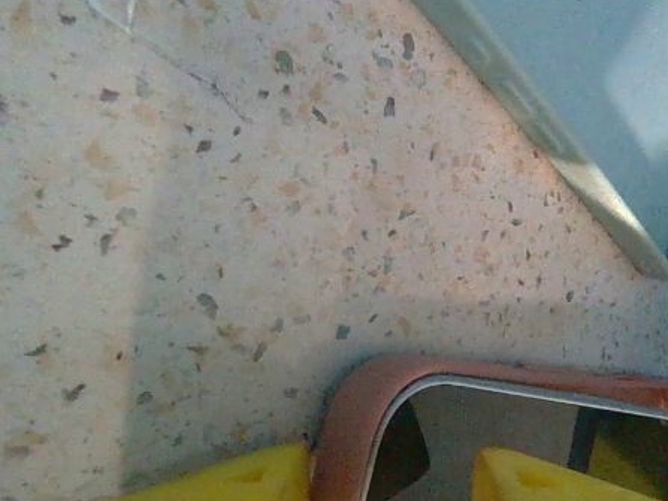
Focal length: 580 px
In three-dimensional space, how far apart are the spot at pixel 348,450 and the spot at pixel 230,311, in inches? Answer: That's roughly 1.1 inches.
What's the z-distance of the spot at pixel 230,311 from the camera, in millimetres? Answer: 88 millimetres from the camera.
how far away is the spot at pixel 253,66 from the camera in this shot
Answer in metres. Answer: It's about 0.086 metres away.
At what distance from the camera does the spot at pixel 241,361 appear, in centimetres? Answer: 8.9 centimetres.
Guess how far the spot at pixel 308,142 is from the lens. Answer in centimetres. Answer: Somewhere near 9.3 centimetres.
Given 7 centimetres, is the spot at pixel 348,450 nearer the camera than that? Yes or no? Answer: no
